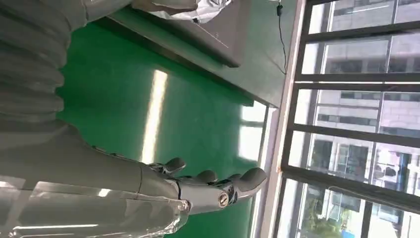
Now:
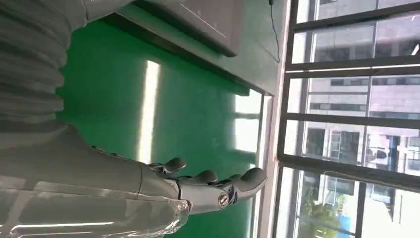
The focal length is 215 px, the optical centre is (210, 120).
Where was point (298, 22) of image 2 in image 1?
[310, 32]
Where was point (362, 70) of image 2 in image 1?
[374, 84]
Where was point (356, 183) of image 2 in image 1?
[363, 200]
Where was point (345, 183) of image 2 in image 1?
[351, 199]
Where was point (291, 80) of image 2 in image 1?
[300, 91]
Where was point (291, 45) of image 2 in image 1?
[301, 56]
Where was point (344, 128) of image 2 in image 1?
[352, 142]
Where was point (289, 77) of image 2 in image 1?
[298, 87]
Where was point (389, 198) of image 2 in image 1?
[397, 217]
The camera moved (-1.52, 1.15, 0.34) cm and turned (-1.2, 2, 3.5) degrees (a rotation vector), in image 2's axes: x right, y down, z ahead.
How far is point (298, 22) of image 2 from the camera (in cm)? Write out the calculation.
In image 1: (310, 32)
Lens distortion: small
Without the rotation = (310, 32) rotated by (1.2, -2, -3.5) degrees = (296, 22)
Parallax in x = 296 - 298 = -2 px, too small to triangulate
Depth ~ 270.8 cm
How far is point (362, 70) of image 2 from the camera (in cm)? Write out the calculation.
In image 1: (374, 84)
Lens distortion: small
Without the rotation = (374, 84) rotated by (1.2, -2, -3.5) degrees = (361, 71)
Parallax in x = 361 - 362 = -1 px, too small to triangulate
Depth ~ 232.1 cm
